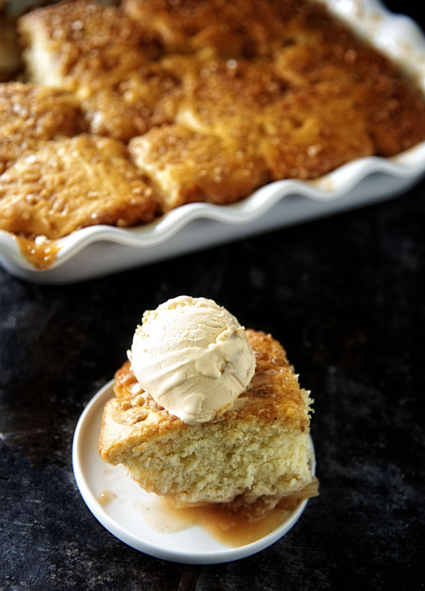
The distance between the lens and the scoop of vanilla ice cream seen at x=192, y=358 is 46.8 centimeters.
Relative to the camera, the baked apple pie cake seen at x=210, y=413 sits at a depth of 47.0 centimeters.
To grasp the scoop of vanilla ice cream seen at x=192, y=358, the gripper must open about 7.0 centimeters.
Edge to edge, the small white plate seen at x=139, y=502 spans 12.4 centimeters.
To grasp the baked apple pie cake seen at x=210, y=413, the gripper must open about 11.7 centimeters.
